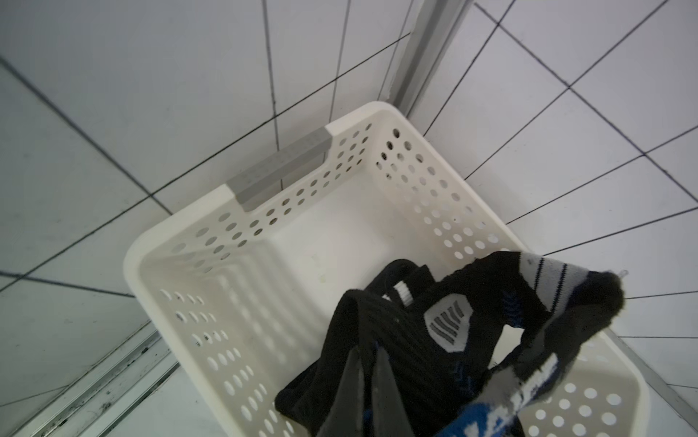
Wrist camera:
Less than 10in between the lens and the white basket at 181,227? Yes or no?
yes
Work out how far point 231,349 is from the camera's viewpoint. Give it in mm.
167mm
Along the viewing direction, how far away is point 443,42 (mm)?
247mm
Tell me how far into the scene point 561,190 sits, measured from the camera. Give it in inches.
10.2in
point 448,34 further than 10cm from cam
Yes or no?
yes
